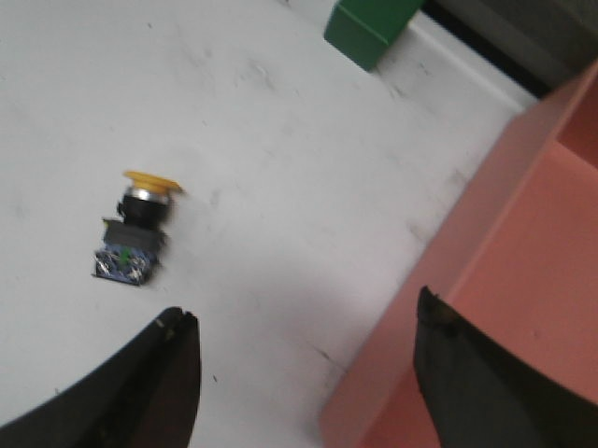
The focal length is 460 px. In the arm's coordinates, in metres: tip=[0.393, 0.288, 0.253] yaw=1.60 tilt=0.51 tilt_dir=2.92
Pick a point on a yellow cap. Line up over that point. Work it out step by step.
Yellow cap: at (144, 181)
Going straight down, the gripper lands at: (264, 299)
Offset right in the image ≈ -0.080 m
Offset up in the image ≈ 0.080 m
Image right, in the arm's axes = (cos(yaw), sin(yaw)) = (cos(1.60), sin(1.60)) = (-0.029, 1.000)
Image up, in the arm's axes = (-sin(yaw), cos(yaw)) = (-1.000, -0.029)
Move = offset right × image right + offset up × image up = -0.080 × (-0.029, 1.000) + 0.080 × (-1.000, -0.029) = (-0.078, -0.082) m
Goal = tip + move = (0.393, 0.288) + (-0.078, -0.082) = (0.315, 0.206) m
Length of the move = √((-0.078)² + (-0.082)²) = 0.113 m
Lined up before moving (within 0.02 m)? 0.113 ≥ 0.02, so no
